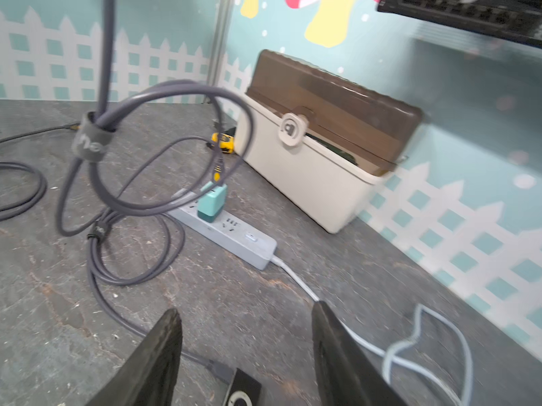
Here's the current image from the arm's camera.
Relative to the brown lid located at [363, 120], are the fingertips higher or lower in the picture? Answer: In the picture, the fingertips appear lower than the brown lid located at [363, 120].
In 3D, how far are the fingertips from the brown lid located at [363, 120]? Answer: Estimated at 349 millimeters.
